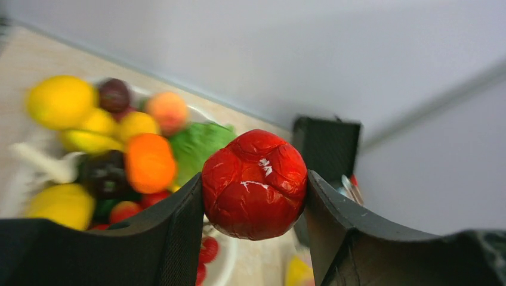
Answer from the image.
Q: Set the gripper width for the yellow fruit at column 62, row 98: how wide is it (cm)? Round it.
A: about 7 centimetres
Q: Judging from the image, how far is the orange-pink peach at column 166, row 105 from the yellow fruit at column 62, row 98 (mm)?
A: about 149 millimetres
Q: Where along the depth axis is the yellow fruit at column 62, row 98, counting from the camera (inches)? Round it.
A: about 12 inches
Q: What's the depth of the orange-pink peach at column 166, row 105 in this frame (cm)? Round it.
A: about 42 centimetres
